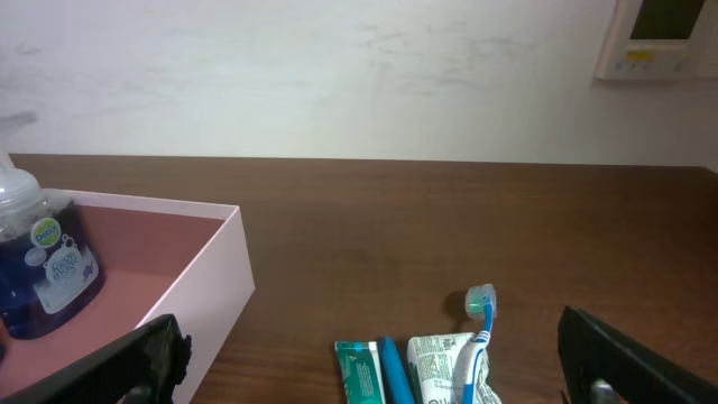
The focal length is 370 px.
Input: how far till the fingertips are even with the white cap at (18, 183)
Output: Close to 17.4 centimetres.
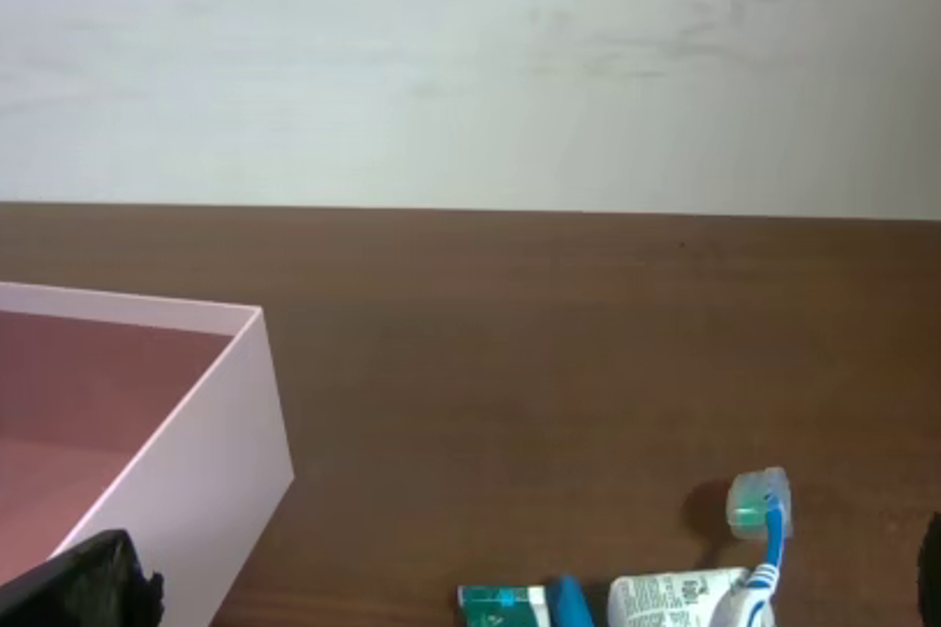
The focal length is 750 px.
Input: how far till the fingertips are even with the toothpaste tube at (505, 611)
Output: Close to 13.1 centimetres.
